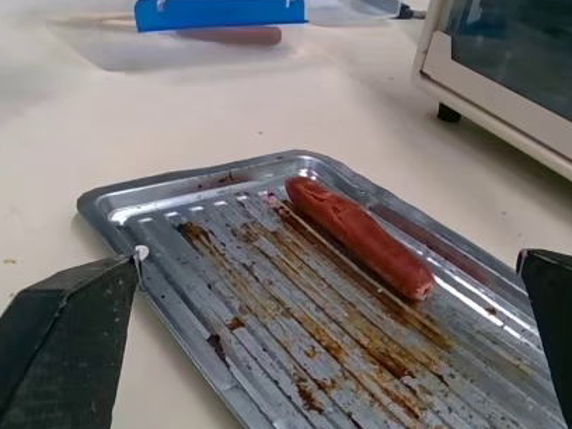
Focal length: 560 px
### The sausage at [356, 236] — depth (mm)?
253 mm

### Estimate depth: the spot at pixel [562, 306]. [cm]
8.4 cm

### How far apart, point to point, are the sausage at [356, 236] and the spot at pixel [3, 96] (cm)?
25.3 cm

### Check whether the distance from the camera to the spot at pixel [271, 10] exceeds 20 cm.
yes

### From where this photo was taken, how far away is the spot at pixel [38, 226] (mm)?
247 mm

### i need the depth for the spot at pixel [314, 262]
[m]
0.250 m

